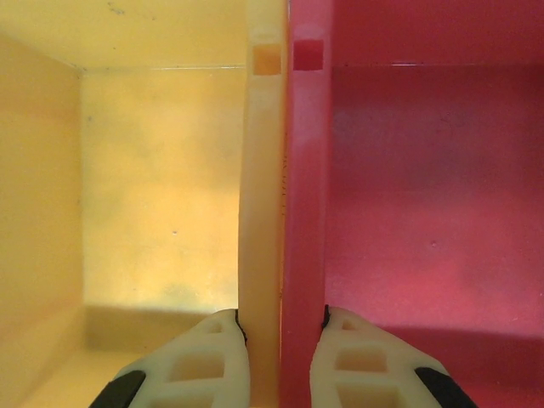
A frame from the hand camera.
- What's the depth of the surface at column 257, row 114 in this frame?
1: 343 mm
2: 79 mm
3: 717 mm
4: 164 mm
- 2: 79 mm
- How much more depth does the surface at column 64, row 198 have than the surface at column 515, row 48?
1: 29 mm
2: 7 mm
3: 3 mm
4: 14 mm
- 1: 29 mm
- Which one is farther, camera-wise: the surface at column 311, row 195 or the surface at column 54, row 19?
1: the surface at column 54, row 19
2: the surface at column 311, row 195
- 1: the surface at column 54, row 19
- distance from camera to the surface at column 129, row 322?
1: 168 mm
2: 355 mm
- 1: 168 mm
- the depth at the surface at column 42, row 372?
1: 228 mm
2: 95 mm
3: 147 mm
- 3: 147 mm
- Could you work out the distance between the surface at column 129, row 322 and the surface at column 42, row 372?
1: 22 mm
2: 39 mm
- 2: 39 mm
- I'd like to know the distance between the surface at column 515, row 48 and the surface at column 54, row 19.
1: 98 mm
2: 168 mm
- 2: 168 mm
